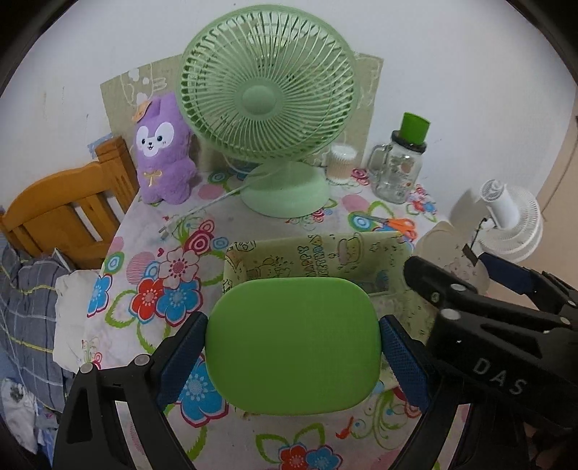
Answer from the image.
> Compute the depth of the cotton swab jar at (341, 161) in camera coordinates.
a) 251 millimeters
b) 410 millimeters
b
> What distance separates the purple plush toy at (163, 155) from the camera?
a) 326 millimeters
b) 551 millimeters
a
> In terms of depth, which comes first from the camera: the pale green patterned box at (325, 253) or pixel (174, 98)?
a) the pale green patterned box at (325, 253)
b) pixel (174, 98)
a
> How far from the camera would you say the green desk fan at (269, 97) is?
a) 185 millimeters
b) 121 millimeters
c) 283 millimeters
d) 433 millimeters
a
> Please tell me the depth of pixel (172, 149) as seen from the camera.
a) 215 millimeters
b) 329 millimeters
b
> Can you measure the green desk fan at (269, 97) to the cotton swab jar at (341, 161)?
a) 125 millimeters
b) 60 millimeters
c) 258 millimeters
c
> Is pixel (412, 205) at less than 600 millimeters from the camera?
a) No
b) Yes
b
